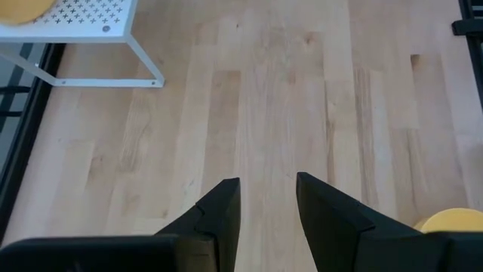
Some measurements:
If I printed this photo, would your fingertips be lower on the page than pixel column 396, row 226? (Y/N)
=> N.
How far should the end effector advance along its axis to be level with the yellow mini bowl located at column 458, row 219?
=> The yellow mini bowl located at column 458, row 219 is 5.7 inches ahead.
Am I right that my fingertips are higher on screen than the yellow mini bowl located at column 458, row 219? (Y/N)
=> Y.
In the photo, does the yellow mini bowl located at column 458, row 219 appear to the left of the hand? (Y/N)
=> N
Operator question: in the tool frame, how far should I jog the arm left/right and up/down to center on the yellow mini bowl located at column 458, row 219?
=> The in-plane displacement from the gripper axis to the yellow mini bowl located at column 458, row 219 amounts to 9.7 inches to the right and 5.3 inches down.
